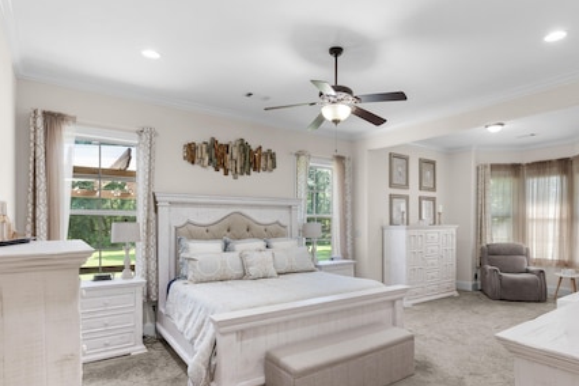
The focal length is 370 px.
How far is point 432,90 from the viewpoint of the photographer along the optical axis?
388 cm

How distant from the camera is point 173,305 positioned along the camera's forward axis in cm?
364

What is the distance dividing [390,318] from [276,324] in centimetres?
120

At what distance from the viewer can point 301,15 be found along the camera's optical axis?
263cm

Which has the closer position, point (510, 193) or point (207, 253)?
point (207, 253)

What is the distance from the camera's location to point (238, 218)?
4.70 metres

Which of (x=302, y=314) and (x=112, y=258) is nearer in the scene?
(x=302, y=314)

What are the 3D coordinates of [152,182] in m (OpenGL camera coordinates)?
(-1.51, 0.09, -4.28)

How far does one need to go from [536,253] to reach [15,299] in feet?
24.3

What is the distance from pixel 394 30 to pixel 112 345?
3.70m

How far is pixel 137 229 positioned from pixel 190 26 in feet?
6.74

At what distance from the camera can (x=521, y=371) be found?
1058 mm

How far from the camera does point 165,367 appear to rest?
10.6 ft

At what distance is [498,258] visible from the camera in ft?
19.7

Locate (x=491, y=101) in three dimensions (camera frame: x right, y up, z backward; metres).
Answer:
(2.23, 1.00, -3.97)

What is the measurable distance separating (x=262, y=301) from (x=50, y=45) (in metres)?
2.66

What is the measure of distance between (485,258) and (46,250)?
6532mm

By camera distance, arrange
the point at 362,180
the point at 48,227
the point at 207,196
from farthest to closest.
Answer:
the point at 362,180 > the point at 207,196 > the point at 48,227

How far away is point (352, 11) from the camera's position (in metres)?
2.55

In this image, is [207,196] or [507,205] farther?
[507,205]

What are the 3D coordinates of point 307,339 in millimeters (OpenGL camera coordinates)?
(148, -1118, -2711)

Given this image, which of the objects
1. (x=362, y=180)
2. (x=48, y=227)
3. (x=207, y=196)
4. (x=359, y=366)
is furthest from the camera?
(x=362, y=180)

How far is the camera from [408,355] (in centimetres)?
279
